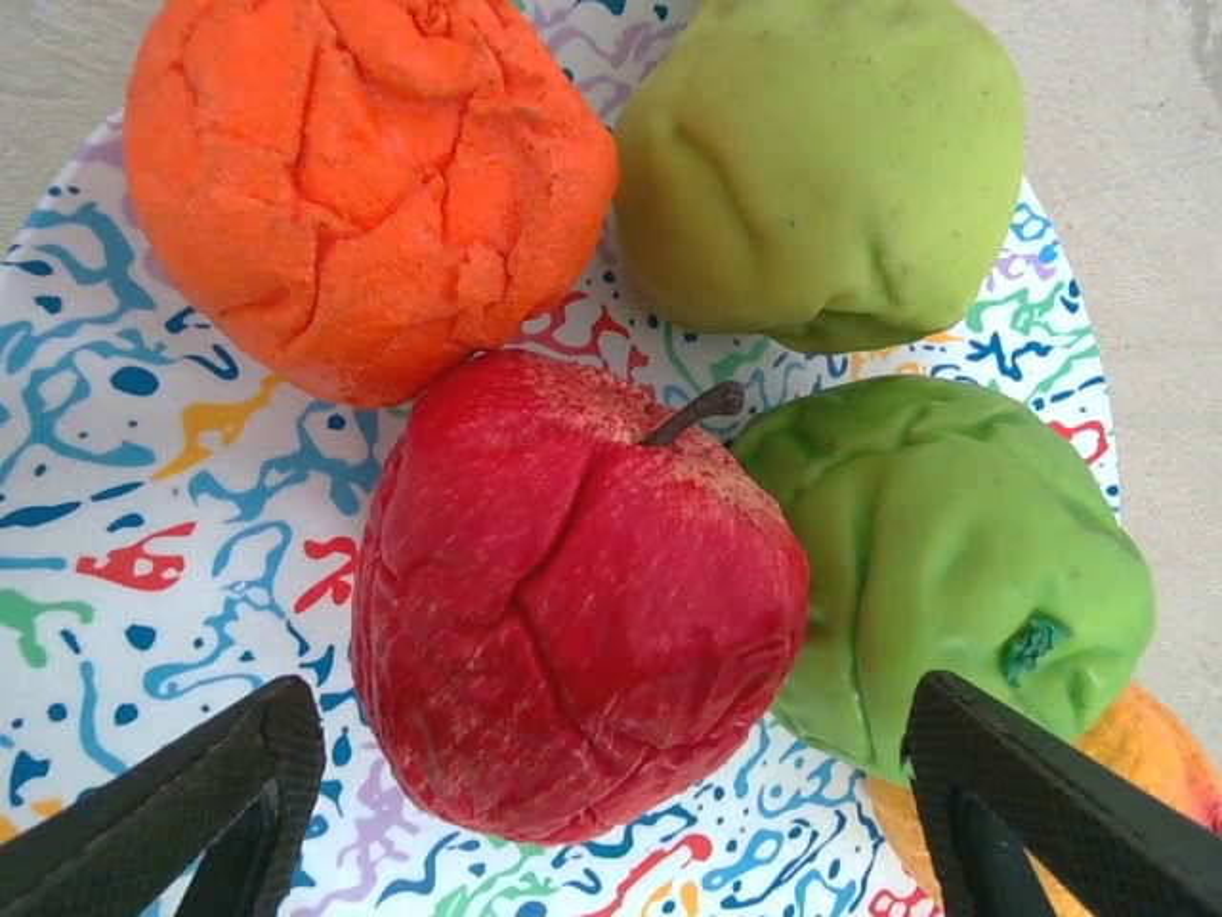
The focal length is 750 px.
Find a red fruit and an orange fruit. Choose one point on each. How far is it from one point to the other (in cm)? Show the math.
Red fruit: at (573, 593), depth ≈ 8.0 cm
Orange fruit: at (363, 182), depth ≈ 8.3 cm
Gap in the image plane ≈ 5.1 cm
Depth gap = 8.3 - 8.0 = 0.3 cm
Total distance = √(gap in the image plane² + depth gap²) = √(5.1² + 0.3²) = 5.1 cm
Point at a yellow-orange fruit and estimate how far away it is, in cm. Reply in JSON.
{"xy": [1146, 765], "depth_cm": 13.2}
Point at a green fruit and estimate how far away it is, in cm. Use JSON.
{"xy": [955, 574], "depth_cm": 10.3}
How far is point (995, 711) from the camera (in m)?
0.079
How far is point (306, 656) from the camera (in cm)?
12.9
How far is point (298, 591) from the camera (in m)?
0.129
